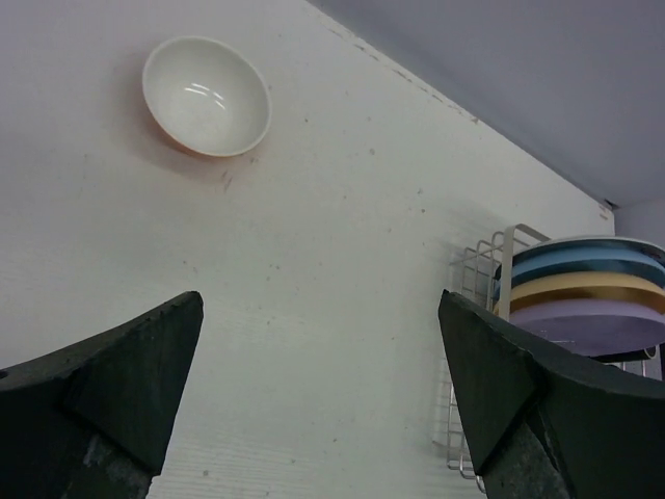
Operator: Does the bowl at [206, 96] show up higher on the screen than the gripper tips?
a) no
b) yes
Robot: b) yes
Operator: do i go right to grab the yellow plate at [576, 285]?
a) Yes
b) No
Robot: a) Yes
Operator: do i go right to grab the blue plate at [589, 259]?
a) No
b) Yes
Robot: b) Yes
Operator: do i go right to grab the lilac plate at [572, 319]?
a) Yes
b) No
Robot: a) Yes
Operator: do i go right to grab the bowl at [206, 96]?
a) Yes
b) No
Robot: b) No
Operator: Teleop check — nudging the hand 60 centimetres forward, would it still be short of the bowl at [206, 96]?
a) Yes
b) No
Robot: b) No
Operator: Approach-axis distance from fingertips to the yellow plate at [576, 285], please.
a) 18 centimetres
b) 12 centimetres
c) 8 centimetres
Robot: a) 18 centimetres
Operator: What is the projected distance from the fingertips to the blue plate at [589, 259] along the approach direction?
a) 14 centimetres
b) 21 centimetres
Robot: b) 21 centimetres
